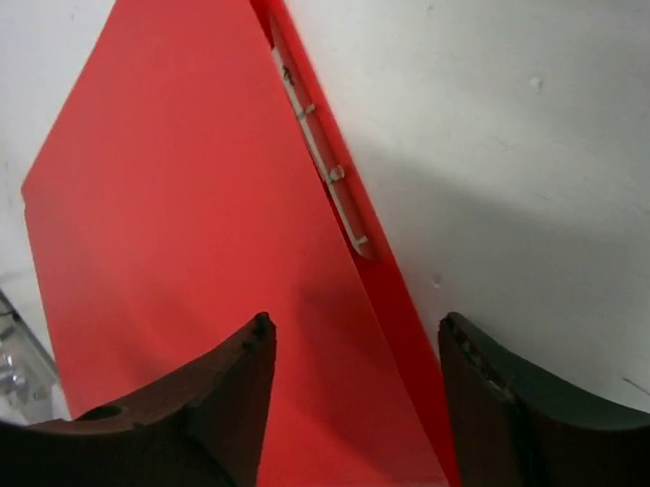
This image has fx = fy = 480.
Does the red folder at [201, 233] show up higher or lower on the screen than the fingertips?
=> Higher.
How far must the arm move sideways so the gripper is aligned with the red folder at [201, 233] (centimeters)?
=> 6.9 left
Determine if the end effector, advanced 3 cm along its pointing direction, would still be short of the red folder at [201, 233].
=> Yes.
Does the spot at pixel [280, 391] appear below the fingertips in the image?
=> Yes.
